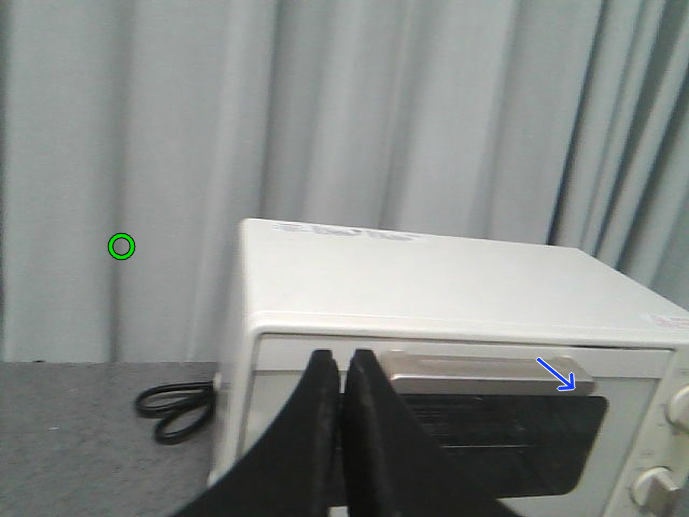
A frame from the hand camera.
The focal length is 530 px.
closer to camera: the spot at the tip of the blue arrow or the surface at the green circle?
The spot at the tip of the blue arrow

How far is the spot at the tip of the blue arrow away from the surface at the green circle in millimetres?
449mm

